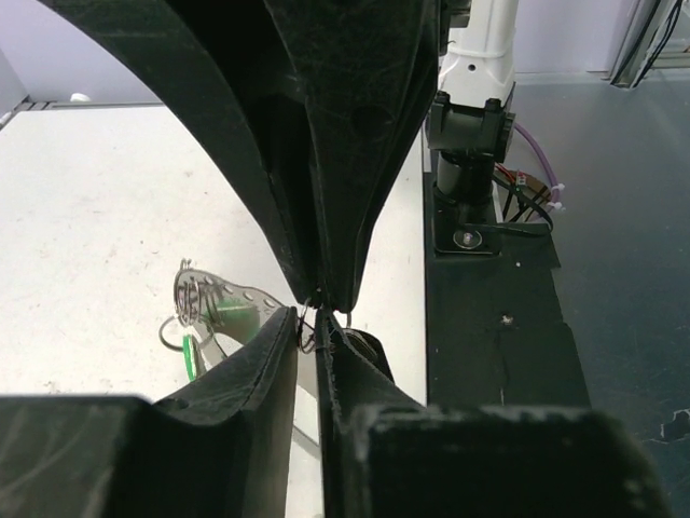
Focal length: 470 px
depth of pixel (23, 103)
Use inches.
33.8 in
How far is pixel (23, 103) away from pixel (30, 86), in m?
0.035 m
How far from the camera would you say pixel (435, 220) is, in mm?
540 mm
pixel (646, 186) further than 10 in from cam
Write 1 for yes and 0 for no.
1
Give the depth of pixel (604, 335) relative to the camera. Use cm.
43.8 cm
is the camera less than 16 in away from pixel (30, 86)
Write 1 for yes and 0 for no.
0
